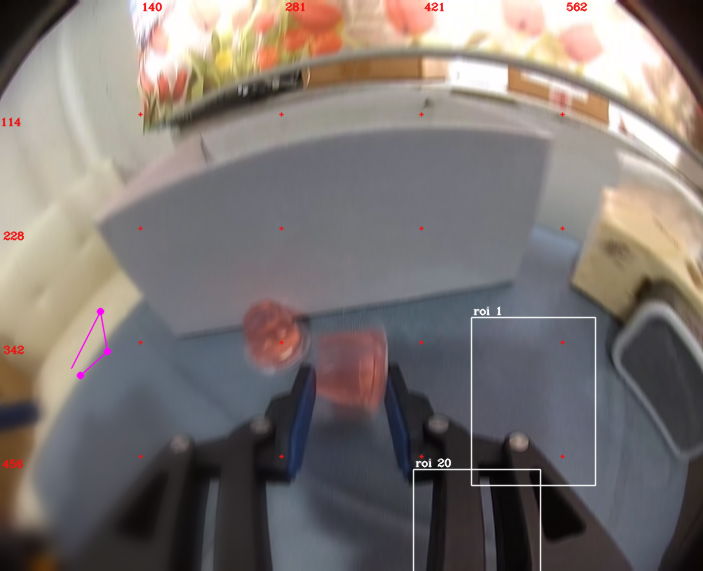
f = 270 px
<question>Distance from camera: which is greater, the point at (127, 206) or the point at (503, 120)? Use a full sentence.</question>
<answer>Of the two, the point at (127, 206) and the point at (503, 120), the farther is the point at (503, 120).</answer>
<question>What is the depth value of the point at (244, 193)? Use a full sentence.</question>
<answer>Seen from the camera, the point at (244, 193) lies at a depth of 9.8 cm.</answer>
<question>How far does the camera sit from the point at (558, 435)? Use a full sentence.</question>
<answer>From the lens, the point at (558, 435) is about 10.4 cm away.</answer>
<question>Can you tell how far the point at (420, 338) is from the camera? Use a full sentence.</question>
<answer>From the lens, the point at (420, 338) is about 16.4 cm away.</answer>
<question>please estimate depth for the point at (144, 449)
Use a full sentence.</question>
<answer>In camera coordinates, the point at (144, 449) has a depth of 12.3 cm.</answer>
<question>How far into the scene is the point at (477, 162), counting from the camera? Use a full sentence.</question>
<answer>The camera is separated from the point at (477, 162) by 9.8 cm.</answer>
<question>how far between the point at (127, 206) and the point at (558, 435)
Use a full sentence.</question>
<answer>In the real scene, the point at (127, 206) and the point at (558, 435) are separated by 25.2 cm, point to point.</answer>
